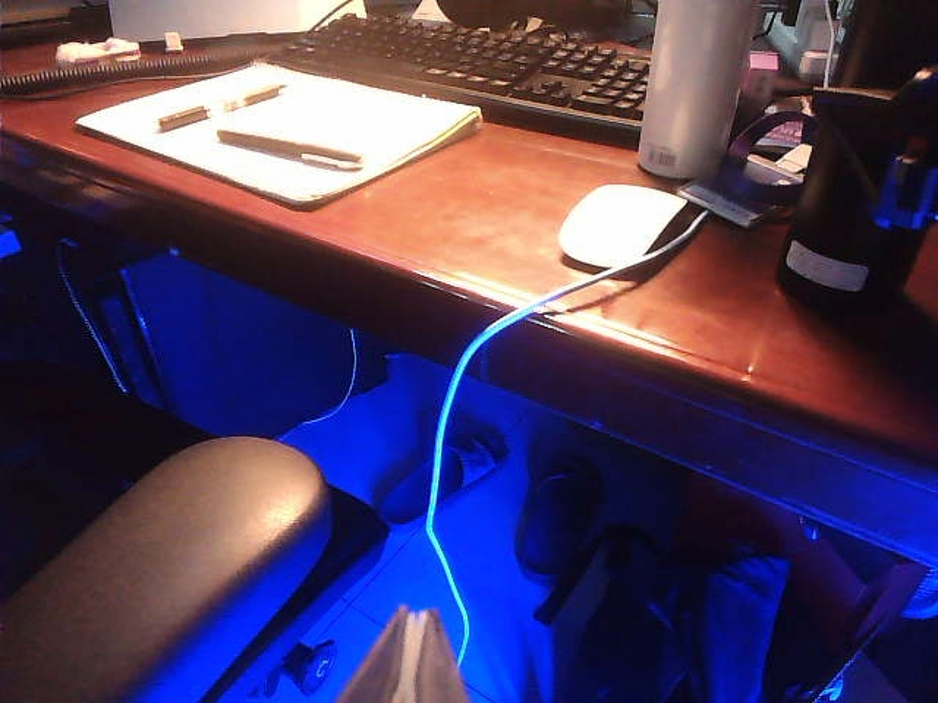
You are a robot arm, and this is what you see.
How far ahead of the fingertips is the white mouse, measured along the gripper's pointing direction? In millimeters, please.
Answer: 346
aligned with the white mouse within 48 millimetres? True or false?
Answer: False
